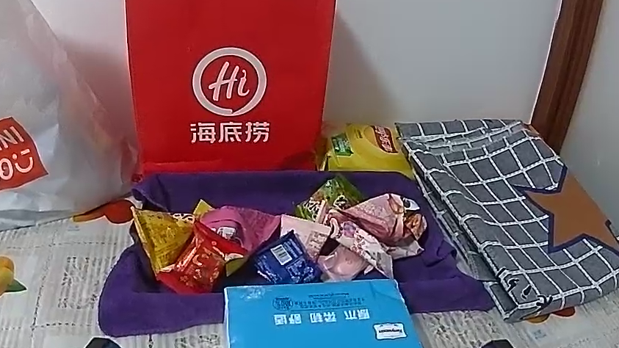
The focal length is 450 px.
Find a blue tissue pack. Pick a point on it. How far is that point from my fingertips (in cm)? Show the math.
Where the fingertips would meet: at (298, 335), depth ≈ 13.1 cm
Blue tissue pack: at (321, 336), depth ≈ 34.4 cm
Ahead = object depth - fingertip depth = 34.4 - 13.1 = 21.3 cm
Right of the fingertips ≈ 1.8 cm
Down from the fingertips ≈ 5.8 cm
Total distance = √(ahead² + right² + down²) = √(21.3² + 1.8² + 5.8²) = 22.1 cm
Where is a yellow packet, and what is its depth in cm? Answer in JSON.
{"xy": [358, 147], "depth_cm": 61.9}
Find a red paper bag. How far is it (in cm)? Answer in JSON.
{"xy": [227, 51], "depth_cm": 47.1}
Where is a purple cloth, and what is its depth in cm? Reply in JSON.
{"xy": [134, 303], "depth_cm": 38.5}
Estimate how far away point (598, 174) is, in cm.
66.5
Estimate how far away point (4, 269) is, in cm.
43.5
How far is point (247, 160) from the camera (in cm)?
56.0
